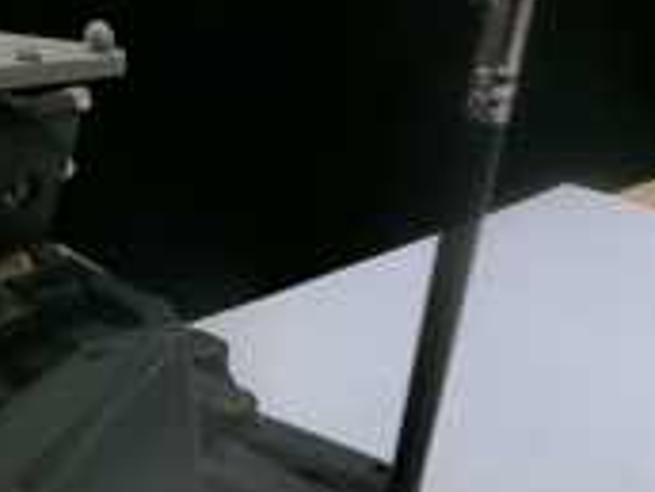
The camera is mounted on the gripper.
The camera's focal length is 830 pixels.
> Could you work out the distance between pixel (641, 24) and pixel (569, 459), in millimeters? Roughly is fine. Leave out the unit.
1293
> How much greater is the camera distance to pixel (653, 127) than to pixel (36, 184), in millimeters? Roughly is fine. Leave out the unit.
1306
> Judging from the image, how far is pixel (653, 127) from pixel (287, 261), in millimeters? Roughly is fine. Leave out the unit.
726
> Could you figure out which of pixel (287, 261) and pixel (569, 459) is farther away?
pixel (287, 261)
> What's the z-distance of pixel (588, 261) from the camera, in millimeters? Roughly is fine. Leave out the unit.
511
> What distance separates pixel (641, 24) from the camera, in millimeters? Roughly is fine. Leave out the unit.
1443
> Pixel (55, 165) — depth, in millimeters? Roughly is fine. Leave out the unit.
189
